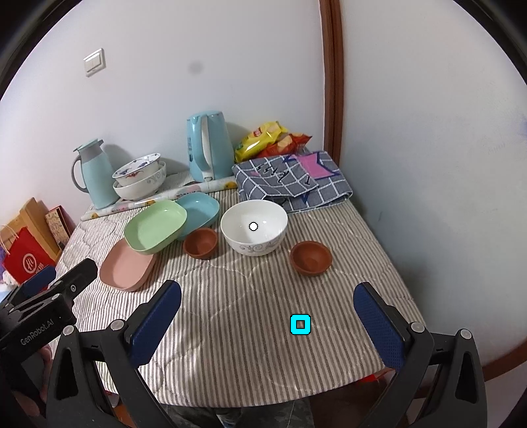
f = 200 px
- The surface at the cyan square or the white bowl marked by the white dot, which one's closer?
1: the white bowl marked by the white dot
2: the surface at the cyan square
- 2
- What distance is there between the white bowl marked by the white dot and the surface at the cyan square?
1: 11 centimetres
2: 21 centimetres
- 2
